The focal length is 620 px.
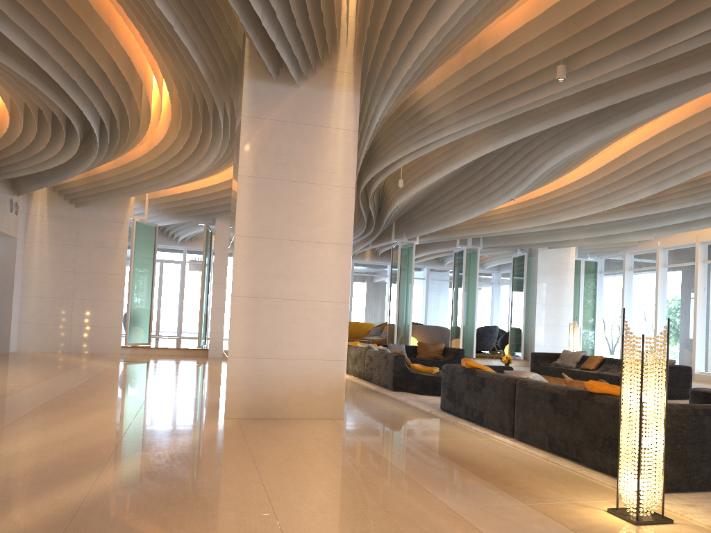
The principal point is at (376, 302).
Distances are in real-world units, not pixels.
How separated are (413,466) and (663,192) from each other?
30.9 ft

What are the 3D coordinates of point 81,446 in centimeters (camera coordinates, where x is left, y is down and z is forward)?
(224, 110, 466)

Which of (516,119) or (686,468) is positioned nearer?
(686,468)

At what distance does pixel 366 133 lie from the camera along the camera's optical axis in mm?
8672

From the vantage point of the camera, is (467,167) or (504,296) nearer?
(467,167)

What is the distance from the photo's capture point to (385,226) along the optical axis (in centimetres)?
1605

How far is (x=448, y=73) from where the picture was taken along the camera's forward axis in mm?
7105

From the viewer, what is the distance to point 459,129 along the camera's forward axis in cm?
767

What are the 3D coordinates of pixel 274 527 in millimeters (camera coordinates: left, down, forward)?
(506, 1119, 3051)

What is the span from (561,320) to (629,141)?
371 inches

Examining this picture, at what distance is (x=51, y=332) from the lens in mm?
14743

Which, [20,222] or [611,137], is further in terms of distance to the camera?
[20,222]

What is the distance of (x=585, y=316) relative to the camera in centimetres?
1911

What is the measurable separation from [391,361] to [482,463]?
15.9 feet

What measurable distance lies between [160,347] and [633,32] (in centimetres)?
1316

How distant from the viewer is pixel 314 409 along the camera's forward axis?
6516mm

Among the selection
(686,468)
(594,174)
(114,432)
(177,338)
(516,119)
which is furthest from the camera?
(177,338)

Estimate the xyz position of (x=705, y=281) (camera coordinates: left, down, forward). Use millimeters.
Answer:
(-8251, -518, 15477)

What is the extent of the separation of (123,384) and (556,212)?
372 inches

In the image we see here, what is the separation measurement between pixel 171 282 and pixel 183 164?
487 inches

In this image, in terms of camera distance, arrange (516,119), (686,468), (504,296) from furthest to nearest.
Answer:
1. (504,296)
2. (516,119)
3. (686,468)

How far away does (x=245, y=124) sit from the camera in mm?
6379

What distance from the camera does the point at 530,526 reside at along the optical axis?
3.27m
